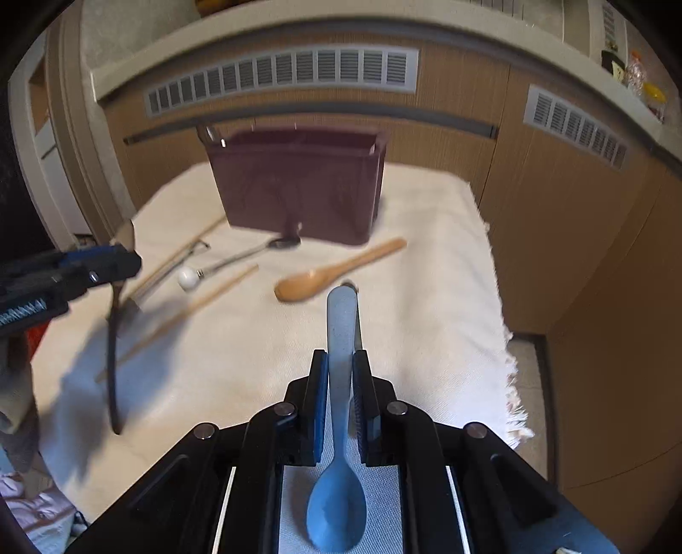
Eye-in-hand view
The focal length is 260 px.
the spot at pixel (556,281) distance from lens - 501mm
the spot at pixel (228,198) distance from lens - 267mm
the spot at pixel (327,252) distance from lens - 264mm
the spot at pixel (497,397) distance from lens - 156mm
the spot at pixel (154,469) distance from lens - 43mm
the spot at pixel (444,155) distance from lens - 386mm
